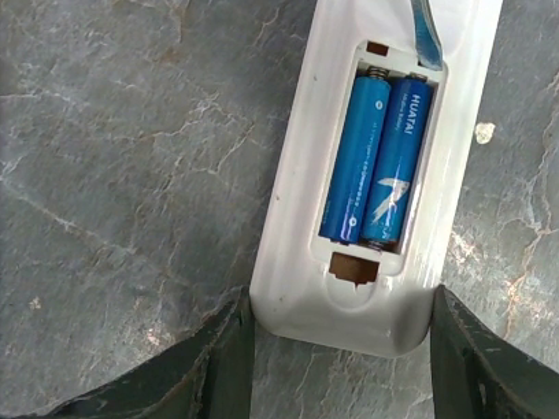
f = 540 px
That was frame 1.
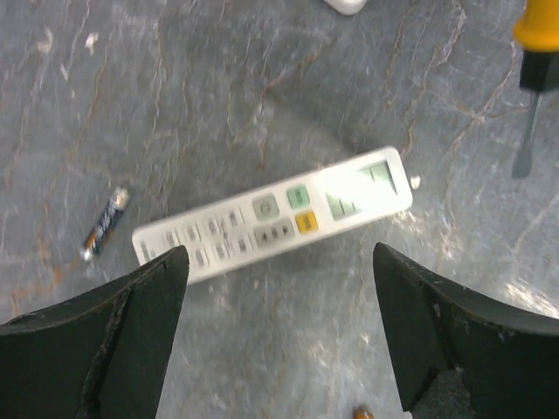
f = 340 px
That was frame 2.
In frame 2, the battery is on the left.
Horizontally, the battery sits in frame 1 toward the right.
